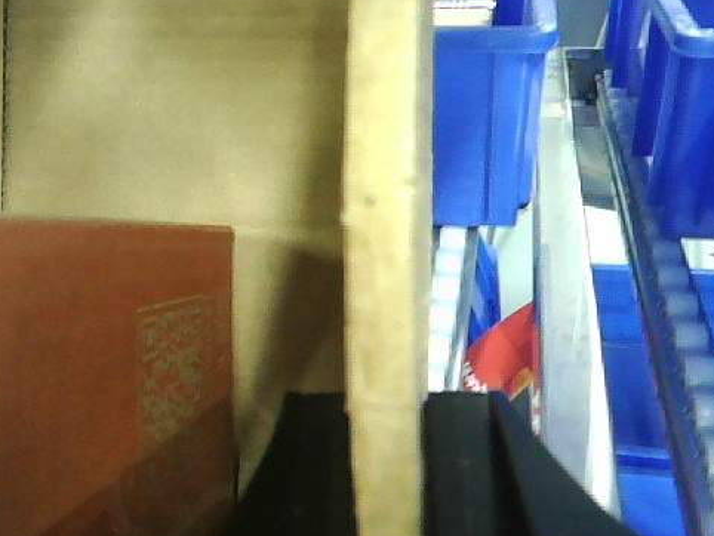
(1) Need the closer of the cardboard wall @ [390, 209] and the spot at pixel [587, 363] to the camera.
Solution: cardboard wall @ [390, 209]
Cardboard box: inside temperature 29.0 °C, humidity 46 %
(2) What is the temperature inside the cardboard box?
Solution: 29.0 °C
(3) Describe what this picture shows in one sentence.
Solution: A close view over the edge of a cardboard box with an orange-brown item inside it, with blue plastic bins and roller tracks beyond and dark gripper parts at the bottom.
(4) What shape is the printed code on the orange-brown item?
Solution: The printed code is roughly square.
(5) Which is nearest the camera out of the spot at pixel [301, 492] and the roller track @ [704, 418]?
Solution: spot at pixel [301, 492]
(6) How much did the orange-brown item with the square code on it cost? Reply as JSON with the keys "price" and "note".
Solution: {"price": null, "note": "The price can't be told from the photo."}
